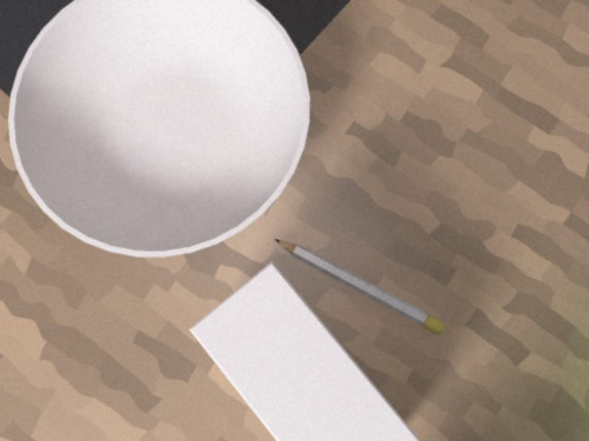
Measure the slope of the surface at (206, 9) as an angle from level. 51 degrees
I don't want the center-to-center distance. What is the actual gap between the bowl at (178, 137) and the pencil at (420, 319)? 1.0 inches
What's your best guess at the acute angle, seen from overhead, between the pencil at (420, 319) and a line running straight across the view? 29 degrees
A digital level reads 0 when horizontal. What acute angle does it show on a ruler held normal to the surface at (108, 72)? 60 degrees
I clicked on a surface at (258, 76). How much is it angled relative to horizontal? 36 degrees
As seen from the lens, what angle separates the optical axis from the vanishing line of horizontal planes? 77 degrees
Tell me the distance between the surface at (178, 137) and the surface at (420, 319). 6.8 inches
